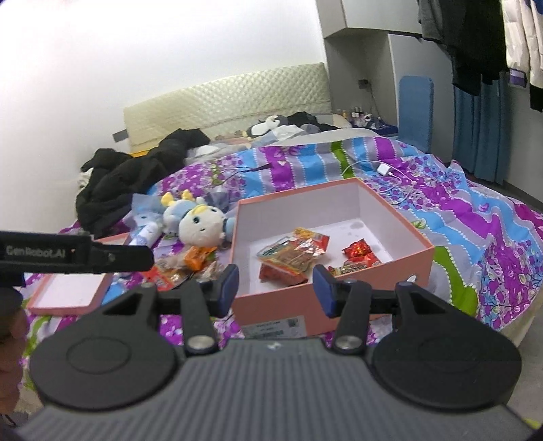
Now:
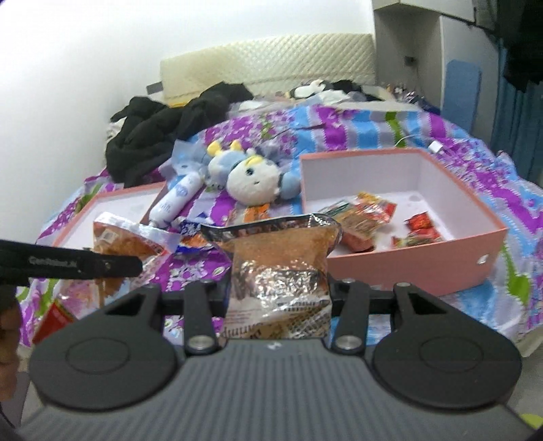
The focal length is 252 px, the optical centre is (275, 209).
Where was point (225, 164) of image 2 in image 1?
[177, 214]
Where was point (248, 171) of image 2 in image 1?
[195, 220]
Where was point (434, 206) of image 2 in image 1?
[374, 231]
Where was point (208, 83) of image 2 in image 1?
[170, 129]
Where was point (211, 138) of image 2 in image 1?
[167, 188]
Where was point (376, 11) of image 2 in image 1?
[327, 38]
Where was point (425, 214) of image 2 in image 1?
[362, 241]
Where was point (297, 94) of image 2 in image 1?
[253, 132]
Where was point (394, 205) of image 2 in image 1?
[328, 238]
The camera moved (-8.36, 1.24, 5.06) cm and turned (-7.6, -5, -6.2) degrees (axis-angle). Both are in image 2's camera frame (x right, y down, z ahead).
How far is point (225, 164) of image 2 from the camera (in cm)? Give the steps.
Same point in image 1: (177, 214)
Lens distortion: too large to triangulate
Estimated depth ≈ 62.8 cm
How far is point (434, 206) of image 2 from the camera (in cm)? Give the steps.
Same point in image 1: (374, 231)
Lens distortion: too large to triangulate
Estimated depth ≈ 49.7 cm
